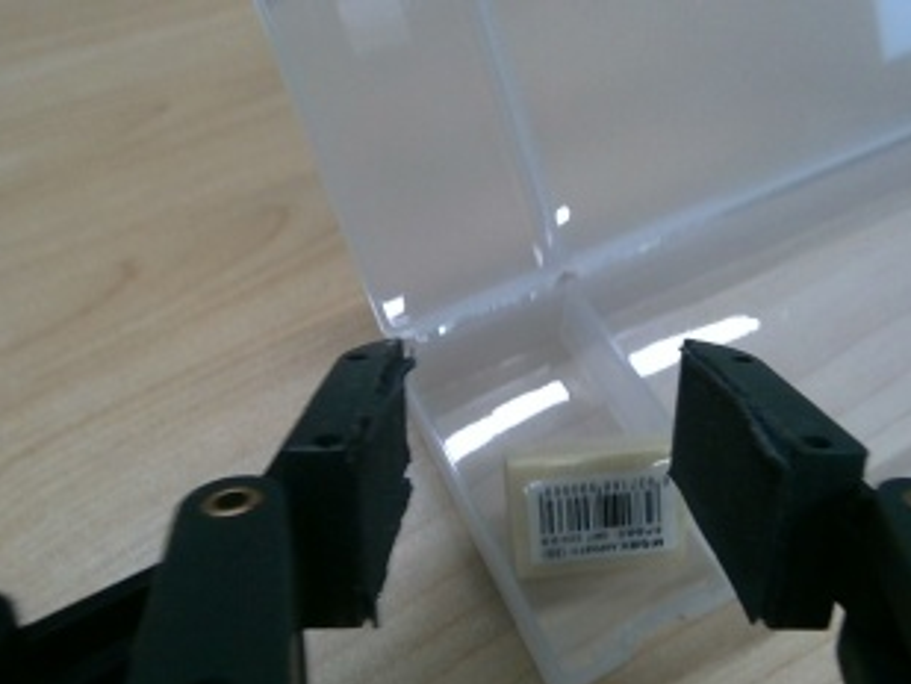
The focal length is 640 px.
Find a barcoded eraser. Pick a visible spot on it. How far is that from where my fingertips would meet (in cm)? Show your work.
Where the fingertips would meet: at (535, 396), depth ≈ 11.4 cm
Barcoded eraser: at (597, 505), depth ≈ 12.2 cm
Ahead = object depth - fingertip depth = 12.2 - 11.4 = 0.8 cm
Right of the fingertips ≈ 1.3 cm
Down from the fingertips ≈ 2.1 cm
Total distance = √(ahead² + right² + down²) = √(0.8² + 1.3² + 2.1²) = 2.6 cm
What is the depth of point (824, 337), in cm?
15.7
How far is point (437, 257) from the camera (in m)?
0.135
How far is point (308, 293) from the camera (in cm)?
16.5
